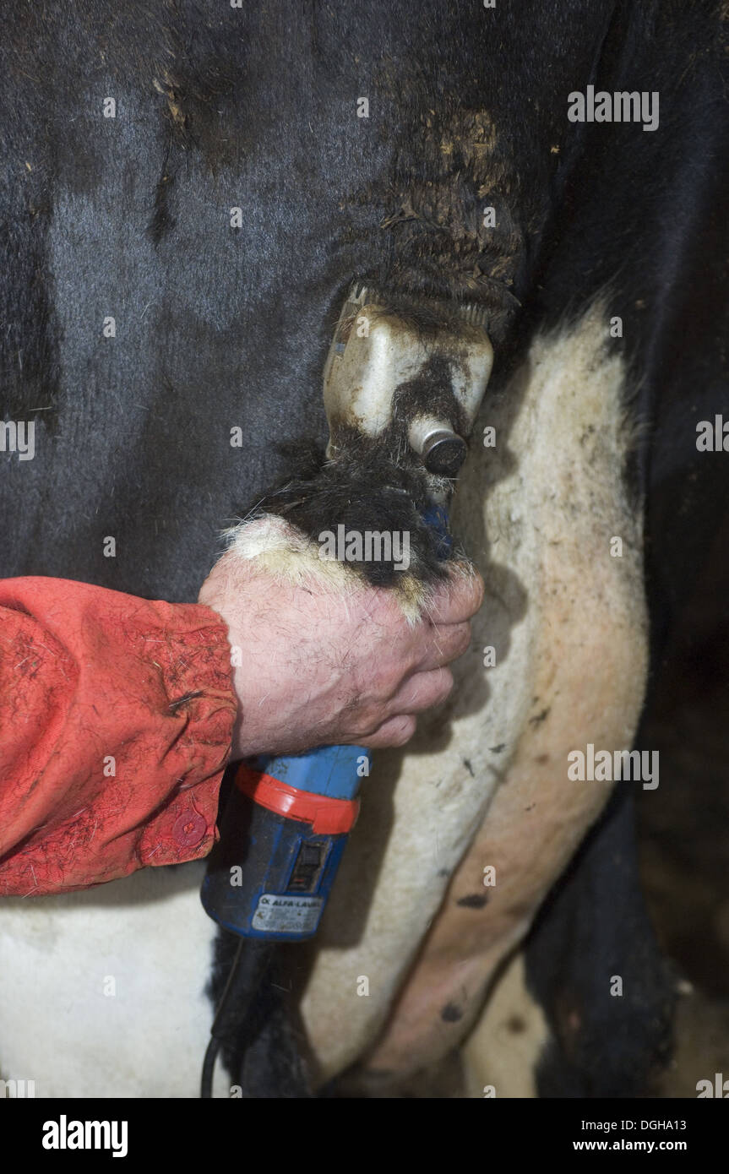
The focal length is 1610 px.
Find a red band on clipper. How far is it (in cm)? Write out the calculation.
Pixel: (298, 803)
Edges: (236, 779), (353, 824)
Size in the image = √((353 - 236)² + (824 - 779)²) = 125 px
True size ≈ 7.6 cm
Distance from the camera = focal length × true size / size in the image = 1610 × 7.6 / 125 = 97.9 cm
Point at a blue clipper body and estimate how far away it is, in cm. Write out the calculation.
Pixel: (289, 833)
Edges: (240, 931), (443, 508)
Size in the image = √((443 - 240)² + (931 - 508)²) = 469 px
True size ≈ 28.5 cm
Distance from the camera = focal length × true size / size in the image = 1610 × 28.5 / 469 = 97.8 cm
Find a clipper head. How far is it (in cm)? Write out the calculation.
Pixel: (406, 378)
Edges: (383, 291), (432, 477)
Size in the image = √((432 - 383)² + (477 - 291)²) = 192 px
True size ≈ 11.2 cm
Distance from the camera = focal length × true size / size in the image = 1610 × 11.2 / 192 = 93.9 cm
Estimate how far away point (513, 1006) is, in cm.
128.6
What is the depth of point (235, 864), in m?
0.984
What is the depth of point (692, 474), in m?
1.152
